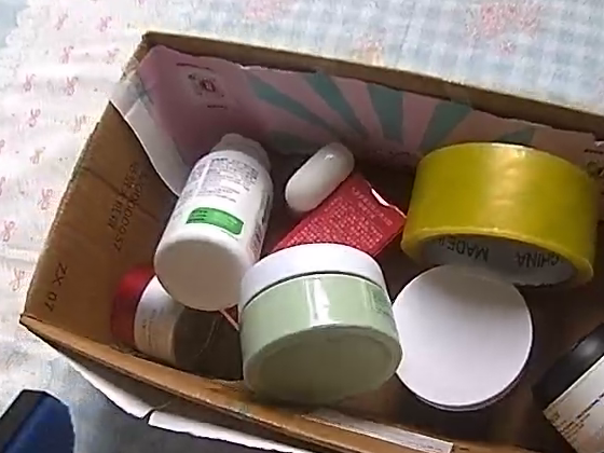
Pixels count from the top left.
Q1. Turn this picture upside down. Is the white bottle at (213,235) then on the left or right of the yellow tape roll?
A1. Right

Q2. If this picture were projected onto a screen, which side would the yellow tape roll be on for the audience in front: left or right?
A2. Right

